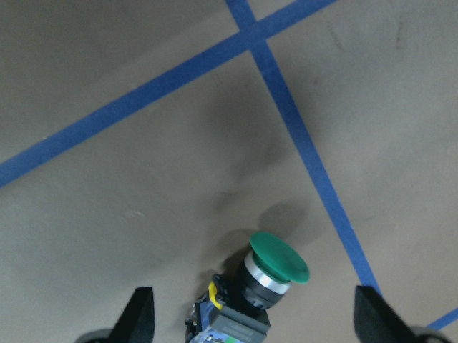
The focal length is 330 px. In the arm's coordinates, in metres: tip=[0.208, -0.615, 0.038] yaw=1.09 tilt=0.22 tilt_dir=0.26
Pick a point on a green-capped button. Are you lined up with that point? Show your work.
Green-capped button: pixel (275, 257)
Spot straight below the gripper: (249, 273)
Offset right in the image: about 0.013 m
Offset up in the image: about 0.010 m
Image right, in the arm's axes = (cos(yaw), sin(yaw)) = (cos(1.09), sin(1.09)) = (0.462, 0.887)
Image up, in the arm's axes = (-sin(yaw), cos(yaw)) = (-0.887, 0.462)
Move = offset right * image right + offset up * image up = 0.013 * (0.462, 0.887) + 0.010 * (-0.887, 0.462) = (-0.003, 0.016) m
Goal = tip + move = (0.208, -0.615) + (-0.003, 0.016) = (0.205, -0.599) m
Length of the move = sqrt((-0.003)^2 + 0.016^2) = 0.016 m
Lined up (within 0.02 m)? 0.016 < 0.02, so yes
